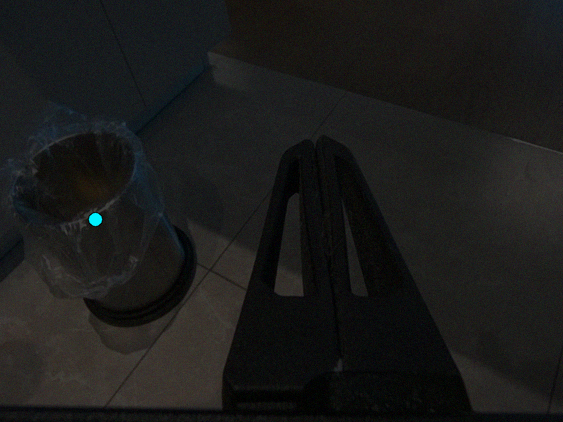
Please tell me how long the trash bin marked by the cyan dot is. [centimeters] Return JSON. {"value_cm": 40.5}
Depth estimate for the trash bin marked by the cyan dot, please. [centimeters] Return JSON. {"value_cm": 63.0}
